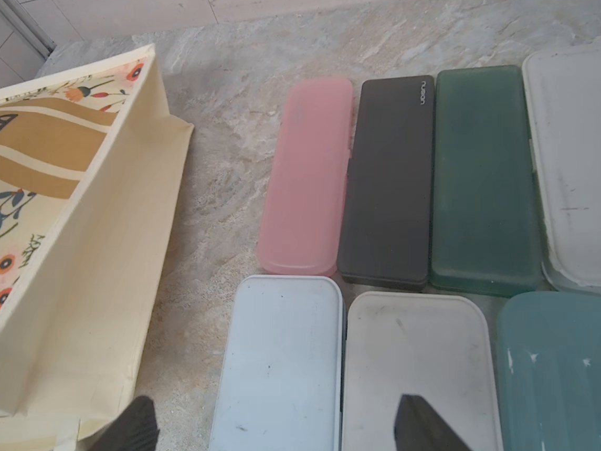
**If I'm looking through this camera, how far away is the spot at (x=429, y=203) in mm? A rough figure will do. Say it as you would aloud.**
two hundred eighty-six millimetres

**For the spot at (x=121, y=364) and the spot at (x=78, y=56), whose distance to the camera is larger?**
the spot at (x=78, y=56)

**What is the depth value of the spot at (x=323, y=81) in mm? A rough figure will do. Say it as you would aloud.**
three hundred ninety-one millimetres

**Tell me how far into the scene the spot at (x=506, y=312) sits, measured from the camera. Use mm. A rough figure will do. Say it as you would aloud.**
two hundred fifty millimetres

**the depth at the spot at (x=25, y=308) in mm? A rough figure will do. Say it as you would aloud.**
two hundred nineteen millimetres

